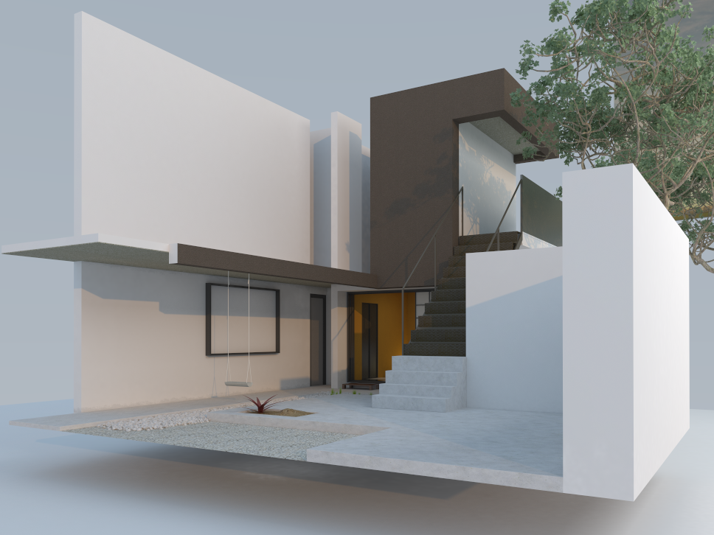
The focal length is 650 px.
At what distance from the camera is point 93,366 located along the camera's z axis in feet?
31.1

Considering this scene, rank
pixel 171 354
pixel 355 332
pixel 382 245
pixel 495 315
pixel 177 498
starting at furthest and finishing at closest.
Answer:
pixel 355 332 → pixel 382 245 → pixel 171 354 → pixel 495 315 → pixel 177 498

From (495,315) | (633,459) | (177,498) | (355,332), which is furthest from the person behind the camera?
(355,332)

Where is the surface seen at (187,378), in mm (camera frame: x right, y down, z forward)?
(-2889, 1891, 11019)

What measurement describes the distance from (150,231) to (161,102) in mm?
2140

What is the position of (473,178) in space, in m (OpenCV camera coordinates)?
(2.30, -1.74, 13.04)

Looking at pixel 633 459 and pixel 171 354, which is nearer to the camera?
pixel 633 459

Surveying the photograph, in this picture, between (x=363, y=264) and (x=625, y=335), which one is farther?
(x=363, y=264)

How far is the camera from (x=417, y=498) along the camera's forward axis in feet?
22.8

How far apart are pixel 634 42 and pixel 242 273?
689 centimetres

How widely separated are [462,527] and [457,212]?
7.31 meters

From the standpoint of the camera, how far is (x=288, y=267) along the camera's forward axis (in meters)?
10.4

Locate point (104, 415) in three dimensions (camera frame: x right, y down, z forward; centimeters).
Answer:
(-348, 204, 884)

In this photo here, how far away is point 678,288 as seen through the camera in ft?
23.2

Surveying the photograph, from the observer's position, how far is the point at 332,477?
805 centimetres

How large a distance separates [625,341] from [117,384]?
25.5ft

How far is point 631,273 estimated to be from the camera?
454 cm

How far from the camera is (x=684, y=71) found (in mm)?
9735

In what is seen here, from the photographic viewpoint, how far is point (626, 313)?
453 centimetres

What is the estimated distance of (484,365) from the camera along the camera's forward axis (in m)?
9.22

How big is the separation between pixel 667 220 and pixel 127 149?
7813 mm

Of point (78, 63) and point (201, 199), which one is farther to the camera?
point (201, 199)

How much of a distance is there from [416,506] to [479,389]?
9.64 feet
